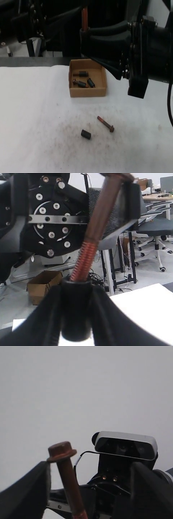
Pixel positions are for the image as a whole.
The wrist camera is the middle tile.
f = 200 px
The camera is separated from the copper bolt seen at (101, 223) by 10 centimetres.
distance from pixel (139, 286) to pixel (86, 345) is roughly 175 centimetres
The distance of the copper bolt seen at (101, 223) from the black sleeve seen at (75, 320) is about 5 centimetres.
